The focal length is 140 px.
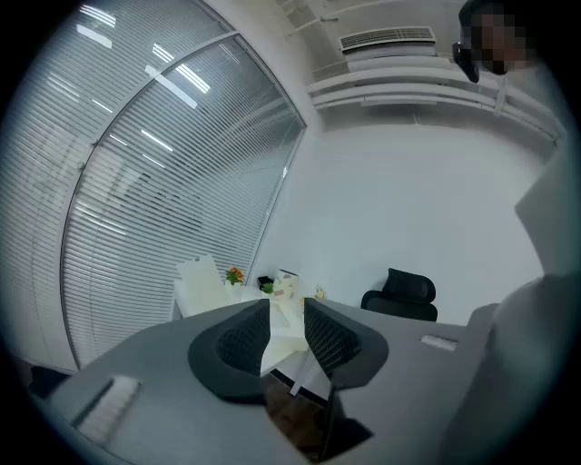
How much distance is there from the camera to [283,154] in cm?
109.1

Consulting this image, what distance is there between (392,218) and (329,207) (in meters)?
0.488

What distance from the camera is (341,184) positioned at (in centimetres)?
111.9

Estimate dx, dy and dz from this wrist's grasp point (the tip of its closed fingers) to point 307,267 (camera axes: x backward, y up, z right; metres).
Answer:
(-0.936, -0.227, 0.125)

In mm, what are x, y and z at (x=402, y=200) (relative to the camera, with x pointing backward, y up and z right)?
(-815, 227, 810)

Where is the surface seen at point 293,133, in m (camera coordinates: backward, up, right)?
(-1.137, 0.938, 0.032)

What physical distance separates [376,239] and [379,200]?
1.011 ft

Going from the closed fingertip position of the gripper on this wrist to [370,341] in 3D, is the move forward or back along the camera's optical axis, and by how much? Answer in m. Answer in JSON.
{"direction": "back", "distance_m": 0.065}

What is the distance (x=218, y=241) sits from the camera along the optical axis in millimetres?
762

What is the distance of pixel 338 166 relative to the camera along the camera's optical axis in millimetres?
1203

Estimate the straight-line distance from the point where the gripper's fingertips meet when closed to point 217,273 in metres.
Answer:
0.617

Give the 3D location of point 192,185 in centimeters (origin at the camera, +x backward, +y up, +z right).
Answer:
(-58.8, 23.2, -49.1)

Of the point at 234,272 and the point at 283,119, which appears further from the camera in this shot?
the point at 283,119

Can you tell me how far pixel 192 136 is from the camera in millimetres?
515

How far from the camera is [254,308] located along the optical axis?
0.323 feet

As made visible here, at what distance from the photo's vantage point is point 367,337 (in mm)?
48

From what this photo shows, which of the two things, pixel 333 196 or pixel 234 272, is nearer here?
pixel 234 272

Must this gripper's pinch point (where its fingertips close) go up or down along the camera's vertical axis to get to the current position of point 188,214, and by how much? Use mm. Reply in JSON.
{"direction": "up", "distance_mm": 139}

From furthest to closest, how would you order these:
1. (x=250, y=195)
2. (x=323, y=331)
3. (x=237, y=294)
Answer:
1. (x=250, y=195)
2. (x=237, y=294)
3. (x=323, y=331)

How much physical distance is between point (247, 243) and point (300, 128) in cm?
124.5

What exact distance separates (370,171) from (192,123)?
1286 mm

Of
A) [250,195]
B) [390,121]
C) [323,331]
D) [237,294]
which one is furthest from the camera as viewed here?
[390,121]

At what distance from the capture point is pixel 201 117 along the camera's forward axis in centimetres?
51.9

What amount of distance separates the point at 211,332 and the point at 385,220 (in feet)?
3.511

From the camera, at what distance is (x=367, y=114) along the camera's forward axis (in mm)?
1221

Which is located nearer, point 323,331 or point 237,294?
point 323,331
